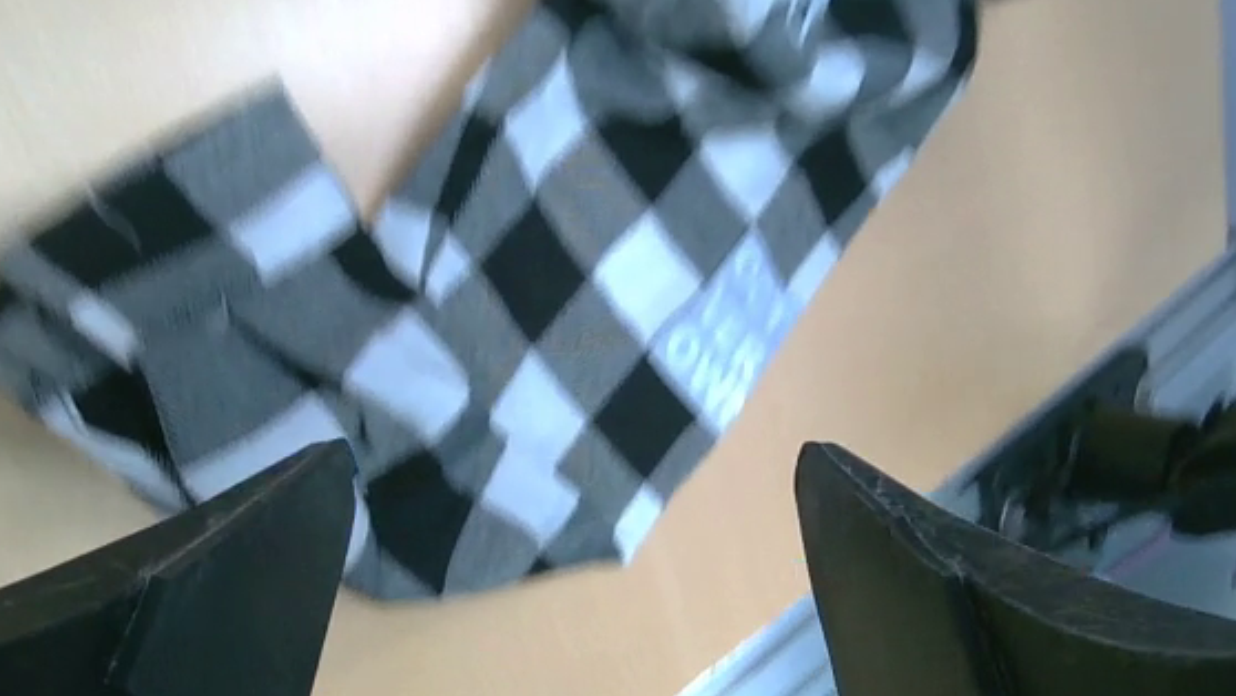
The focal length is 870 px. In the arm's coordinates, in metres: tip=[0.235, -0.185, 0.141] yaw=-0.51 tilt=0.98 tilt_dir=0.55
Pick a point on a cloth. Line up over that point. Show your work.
Cloth: at (561, 311)
Spot straight below the gripper: (336, 392)
Offset right in the image: about 0.083 m
Offset up in the image: about 0.021 m
Image right, in the arm's axes = (cos(yaw), sin(yaw)) = (cos(-0.51), sin(-0.51)) = (0.873, -0.488)
Image up, in the arm's axes = (-sin(yaw), cos(yaw)) = (0.488, 0.873)
Move = offset right * image right + offset up * image up = 0.083 * (0.873, -0.488) + 0.021 * (0.488, 0.873) = (0.083, -0.022) m
Goal = tip + move = (0.235, -0.185) + (0.083, -0.022) = (0.318, -0.207) m
Distance to move = sqrt(0.083^2 + (-0.022)^2) = 0.086 m
Lined up before moving (within 0.02 m)? 0.086 >= 0.02, so no
